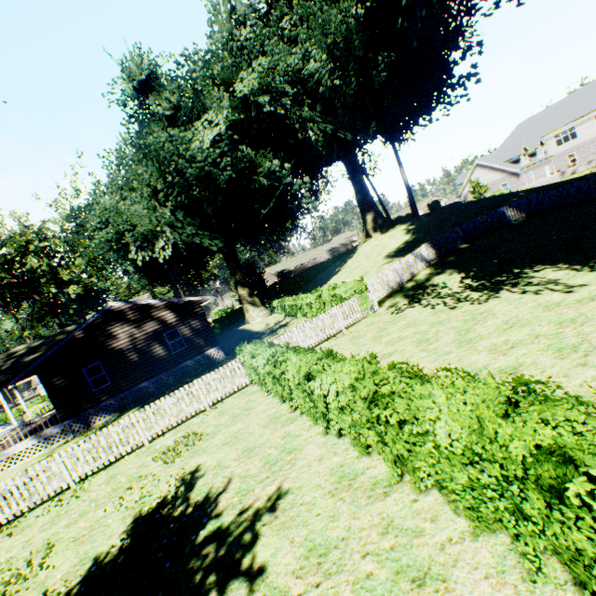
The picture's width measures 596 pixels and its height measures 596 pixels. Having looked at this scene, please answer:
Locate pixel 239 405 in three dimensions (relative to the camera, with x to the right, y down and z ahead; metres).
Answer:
(-2.26, 4.18, 11.57)

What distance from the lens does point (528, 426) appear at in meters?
2.70

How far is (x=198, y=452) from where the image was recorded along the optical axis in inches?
362

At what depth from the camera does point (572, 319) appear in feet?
25.0

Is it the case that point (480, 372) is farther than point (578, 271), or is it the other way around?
point (578, 271)

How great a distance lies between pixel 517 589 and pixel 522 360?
497cm

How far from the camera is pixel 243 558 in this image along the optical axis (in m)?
4.86

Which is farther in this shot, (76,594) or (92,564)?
(92,564)

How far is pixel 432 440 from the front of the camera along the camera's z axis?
3914 mm

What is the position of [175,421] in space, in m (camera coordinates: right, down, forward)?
(-4.93, 4.97, 12.00)

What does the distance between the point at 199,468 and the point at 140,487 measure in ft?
6.65

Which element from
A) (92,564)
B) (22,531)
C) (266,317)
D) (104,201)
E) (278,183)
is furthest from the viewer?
(266,317)

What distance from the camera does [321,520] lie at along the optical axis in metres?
4.94

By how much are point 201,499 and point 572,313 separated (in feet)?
34.3

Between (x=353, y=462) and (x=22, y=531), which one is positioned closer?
(x=353, y=462)

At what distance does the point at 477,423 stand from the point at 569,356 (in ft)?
16.3

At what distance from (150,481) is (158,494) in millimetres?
1077

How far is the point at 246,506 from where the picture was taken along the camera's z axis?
6008 mm

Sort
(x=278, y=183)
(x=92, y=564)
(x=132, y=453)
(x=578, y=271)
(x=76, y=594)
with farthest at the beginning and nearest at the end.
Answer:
(x=278, y=183)
(x=132, y=453)
(x=578, y=271)
(x=92, y=564)
(x=76, y=594)

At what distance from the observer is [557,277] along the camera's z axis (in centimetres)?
1075

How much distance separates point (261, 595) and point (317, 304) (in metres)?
16.9

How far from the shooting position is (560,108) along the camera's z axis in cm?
4838

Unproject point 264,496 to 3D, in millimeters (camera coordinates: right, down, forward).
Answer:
(-671, 4034, 6047)
